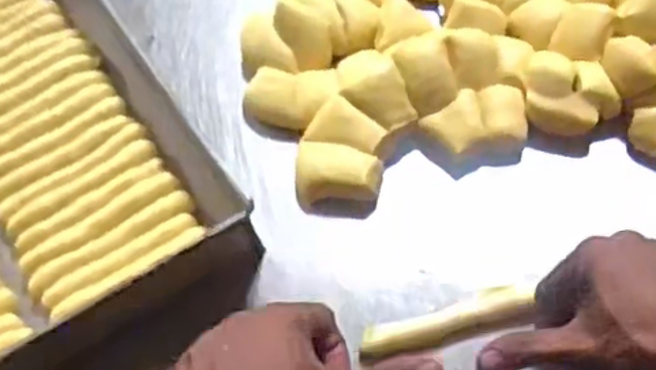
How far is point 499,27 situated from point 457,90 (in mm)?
73

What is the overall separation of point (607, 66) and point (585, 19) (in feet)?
0.12

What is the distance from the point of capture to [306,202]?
20.95 inches

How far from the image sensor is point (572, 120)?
1.700 ft

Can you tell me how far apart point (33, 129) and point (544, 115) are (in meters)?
0.35

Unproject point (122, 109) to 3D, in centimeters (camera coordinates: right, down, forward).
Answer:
(-13.7, -5.0, 58.3)

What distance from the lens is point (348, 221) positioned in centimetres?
52.7

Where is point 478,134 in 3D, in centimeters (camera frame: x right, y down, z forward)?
(10.4, -3.5, 52.1)

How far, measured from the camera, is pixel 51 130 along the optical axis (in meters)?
0.58

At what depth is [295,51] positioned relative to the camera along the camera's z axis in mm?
579

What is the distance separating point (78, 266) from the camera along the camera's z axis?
0.52 metres

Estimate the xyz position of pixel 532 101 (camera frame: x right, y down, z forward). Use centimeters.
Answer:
(14.4, -5.9, 52.5)

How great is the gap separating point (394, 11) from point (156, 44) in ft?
0.59

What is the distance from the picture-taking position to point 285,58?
583 millimetres

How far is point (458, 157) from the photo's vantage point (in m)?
0.53

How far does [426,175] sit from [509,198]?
0.200 ft

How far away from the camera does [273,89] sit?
563 millimetres
